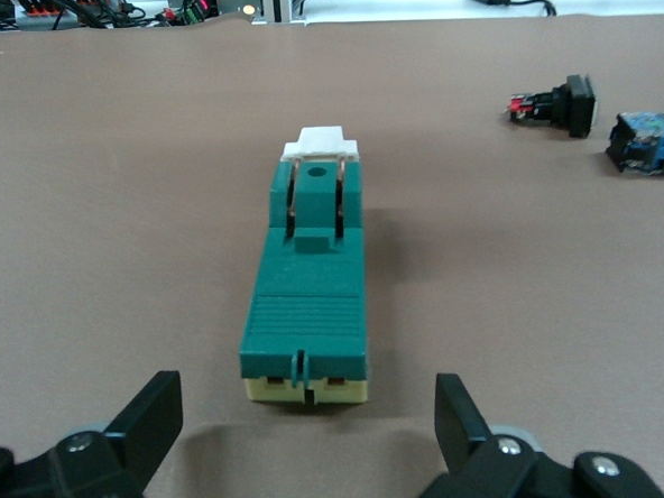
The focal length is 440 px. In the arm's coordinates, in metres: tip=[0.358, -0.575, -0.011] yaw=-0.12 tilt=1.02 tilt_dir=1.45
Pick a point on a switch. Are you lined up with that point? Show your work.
Switch: pixel (307, 286)
Spot straight below the gripper: (308, 398)
Offset right in the picture ≈ 0.001 m
Offset up in the picture ≈ 0.028 m
Picture right, in the arm's axes = (cos(yaw), sin(yaw)) = (cos(-0.12), sin(-0.12)) = (0.993, -0.120)
Picture up, in the arm's axes = (-sin(yaw), cos(yaw)) = (0.120, 0.993)
Move = offset right × picture right + offset up × picture up = 0.001 × (0.993, -0.120) + 0.028 × (0.120, 0.993) = (0.004, 0.028) m
New position = tip + move = (0.358, -0.575) + (0.004, 0.028) = (0.362, -0.547) m
Distance to move = √(0.004² + 0.028²) = 0.028 m
Lined up (within 0.02 m)? 0.028 ≥ 0.02, so no
